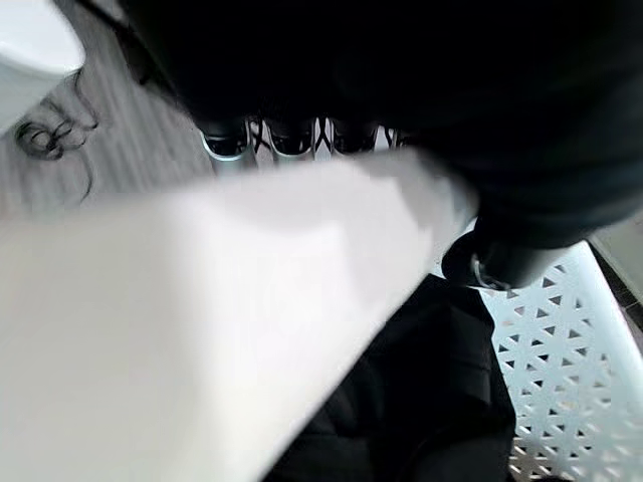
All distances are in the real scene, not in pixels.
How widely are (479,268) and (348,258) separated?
0.162 feet

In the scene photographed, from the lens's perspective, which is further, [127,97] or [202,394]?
[127,97]

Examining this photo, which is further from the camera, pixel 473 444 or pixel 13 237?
pixel 473 444

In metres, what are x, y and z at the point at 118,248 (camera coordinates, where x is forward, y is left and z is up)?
(0.043, 0.028, 0.002)

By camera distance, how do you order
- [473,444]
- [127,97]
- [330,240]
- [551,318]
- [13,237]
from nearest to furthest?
1. [13,237]
2. [330,240]
3. [473,444]
4. [551,318]
5. [127,97]

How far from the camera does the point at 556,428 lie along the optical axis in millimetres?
189

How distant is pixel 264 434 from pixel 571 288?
0.595 feet

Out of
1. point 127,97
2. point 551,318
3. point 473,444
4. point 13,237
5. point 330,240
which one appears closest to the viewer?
point 13,237

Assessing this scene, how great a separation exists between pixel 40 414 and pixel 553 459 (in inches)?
9.98

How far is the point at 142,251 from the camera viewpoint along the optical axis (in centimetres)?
4.4

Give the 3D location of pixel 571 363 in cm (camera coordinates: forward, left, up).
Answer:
(17.9, -13.7, -5.8)

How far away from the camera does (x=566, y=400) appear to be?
185 mm

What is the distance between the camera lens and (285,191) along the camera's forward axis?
2.29 inches

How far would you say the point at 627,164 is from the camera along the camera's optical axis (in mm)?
54

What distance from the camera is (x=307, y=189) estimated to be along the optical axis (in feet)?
0.198

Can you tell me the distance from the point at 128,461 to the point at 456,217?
81 mm

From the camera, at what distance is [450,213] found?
0.264 feet

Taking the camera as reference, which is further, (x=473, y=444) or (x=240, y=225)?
(x=473, y=444)

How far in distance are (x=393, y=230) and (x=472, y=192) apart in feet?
0.090

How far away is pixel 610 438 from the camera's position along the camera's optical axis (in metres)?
0.176

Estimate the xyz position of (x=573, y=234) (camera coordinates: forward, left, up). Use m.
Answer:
(0.072, -0.056, 0.006)

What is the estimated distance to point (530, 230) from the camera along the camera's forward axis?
0.074 meters
